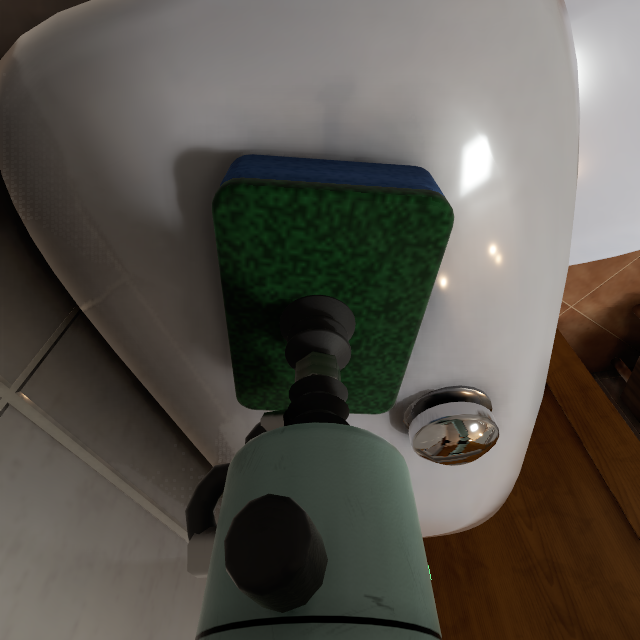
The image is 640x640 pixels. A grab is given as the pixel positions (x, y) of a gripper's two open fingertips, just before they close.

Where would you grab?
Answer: [[385, 430], [513, 400]]

